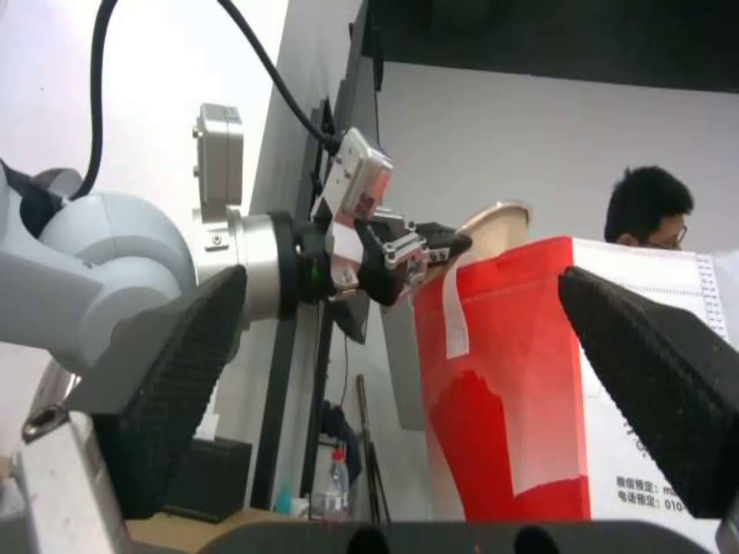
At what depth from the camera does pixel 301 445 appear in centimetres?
137.7

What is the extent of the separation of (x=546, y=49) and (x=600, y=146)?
2.188 feet

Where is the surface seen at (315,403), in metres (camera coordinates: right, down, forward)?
(-0.201, 0.353, 1.414)

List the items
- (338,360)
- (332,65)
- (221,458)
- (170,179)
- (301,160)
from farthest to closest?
(338,360)
(332,65)
(301,160)
(170,179)
(221,458)

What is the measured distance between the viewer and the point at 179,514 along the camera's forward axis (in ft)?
2.46

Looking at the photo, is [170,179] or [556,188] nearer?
[170,179]

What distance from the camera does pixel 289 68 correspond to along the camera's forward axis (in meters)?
1.02

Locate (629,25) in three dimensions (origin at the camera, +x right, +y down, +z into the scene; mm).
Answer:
(1832, -1338, 2610)

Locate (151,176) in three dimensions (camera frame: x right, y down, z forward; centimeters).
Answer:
(-53.6, -18.8, 91.7)

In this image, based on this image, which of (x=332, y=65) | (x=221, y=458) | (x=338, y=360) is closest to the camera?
(x=221, y=458)

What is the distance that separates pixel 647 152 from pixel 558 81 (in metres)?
0.74

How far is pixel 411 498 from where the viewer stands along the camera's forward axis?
8.451 feet

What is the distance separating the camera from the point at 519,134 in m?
2.79

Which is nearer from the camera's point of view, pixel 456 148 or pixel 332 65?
pixel 332 65

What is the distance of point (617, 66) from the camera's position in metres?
2.78

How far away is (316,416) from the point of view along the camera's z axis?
55.45 inches

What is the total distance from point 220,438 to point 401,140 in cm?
234.5

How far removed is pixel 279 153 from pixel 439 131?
2063 millimetres

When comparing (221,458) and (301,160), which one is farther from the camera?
(301,160)

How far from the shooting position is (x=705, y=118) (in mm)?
2688

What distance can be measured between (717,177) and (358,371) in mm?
2724

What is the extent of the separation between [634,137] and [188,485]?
320.7 centimetres

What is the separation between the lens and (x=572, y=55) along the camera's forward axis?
277.4 centimetres
